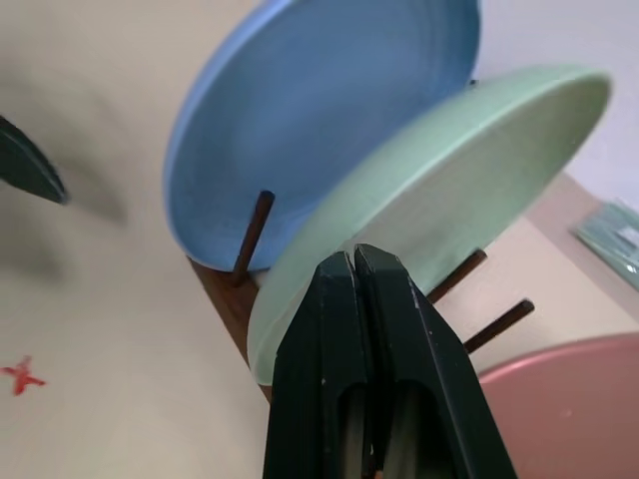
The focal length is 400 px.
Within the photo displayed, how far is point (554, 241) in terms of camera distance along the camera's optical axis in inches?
17.90

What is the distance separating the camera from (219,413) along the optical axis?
0.220 metres

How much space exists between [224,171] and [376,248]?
4.58 inches

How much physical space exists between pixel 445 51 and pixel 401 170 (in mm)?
155

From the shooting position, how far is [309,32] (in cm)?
15.6

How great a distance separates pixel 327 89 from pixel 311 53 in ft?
0.095

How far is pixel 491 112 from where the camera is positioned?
10.1cm

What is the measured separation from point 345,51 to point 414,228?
89mm

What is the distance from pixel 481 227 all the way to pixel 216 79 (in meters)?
0.156

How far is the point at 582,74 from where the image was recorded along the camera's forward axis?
0.384 ft

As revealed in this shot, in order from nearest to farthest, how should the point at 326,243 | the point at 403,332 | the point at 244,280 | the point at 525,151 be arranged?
the point at 403,332
the point at 326,243
the point at 525,151
the point at 244,280

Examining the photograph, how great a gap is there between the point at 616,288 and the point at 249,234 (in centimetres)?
44.7

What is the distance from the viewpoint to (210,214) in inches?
7.92

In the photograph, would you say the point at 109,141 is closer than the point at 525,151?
No

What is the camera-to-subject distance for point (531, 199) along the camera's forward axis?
207 millimetres

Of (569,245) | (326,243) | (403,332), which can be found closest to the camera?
(403,332)

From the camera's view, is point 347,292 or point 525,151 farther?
point 525,151

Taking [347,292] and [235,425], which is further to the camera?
[235,425]

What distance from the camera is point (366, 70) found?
0.204 metres

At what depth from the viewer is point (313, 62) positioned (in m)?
0.175

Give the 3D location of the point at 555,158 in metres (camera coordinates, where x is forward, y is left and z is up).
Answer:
(0.187, -0.115, 0.039)

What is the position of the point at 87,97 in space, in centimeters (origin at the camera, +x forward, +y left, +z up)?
(33.8, 19.6, 12.3)

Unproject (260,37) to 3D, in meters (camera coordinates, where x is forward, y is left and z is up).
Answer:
(0.130, 0.018, 0.067)
